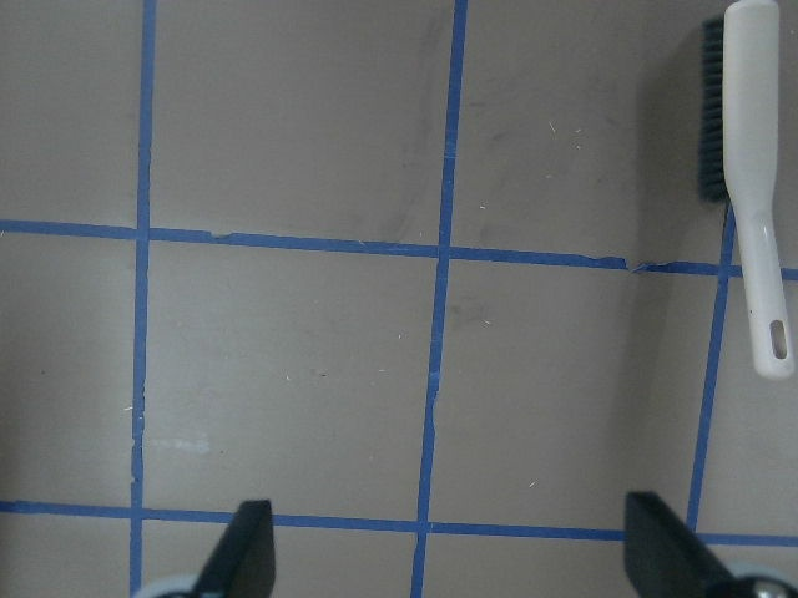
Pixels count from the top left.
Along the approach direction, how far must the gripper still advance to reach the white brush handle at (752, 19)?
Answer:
0.277 m
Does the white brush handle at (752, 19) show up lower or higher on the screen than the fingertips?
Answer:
higher
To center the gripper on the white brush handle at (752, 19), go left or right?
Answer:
right
